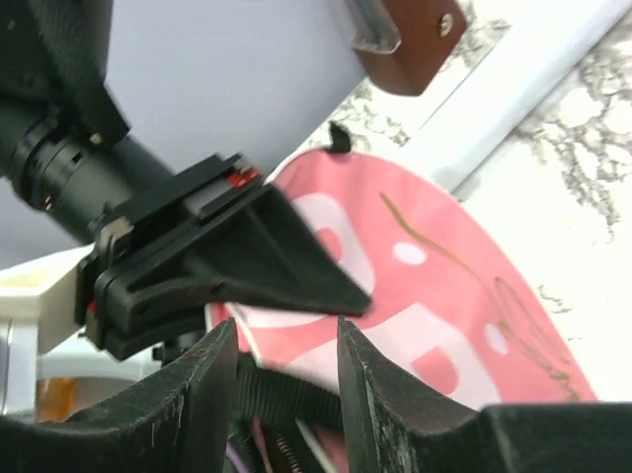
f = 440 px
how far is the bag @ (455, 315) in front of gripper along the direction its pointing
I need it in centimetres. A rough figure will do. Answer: 5cm
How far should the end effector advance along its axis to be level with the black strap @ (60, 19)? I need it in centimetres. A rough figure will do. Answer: 8cm
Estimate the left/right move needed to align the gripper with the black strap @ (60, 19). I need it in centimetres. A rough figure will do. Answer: left 8cm
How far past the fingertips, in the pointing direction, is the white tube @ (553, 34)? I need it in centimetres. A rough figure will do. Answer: 32cm
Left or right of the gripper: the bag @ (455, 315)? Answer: right
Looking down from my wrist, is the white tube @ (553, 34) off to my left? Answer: no
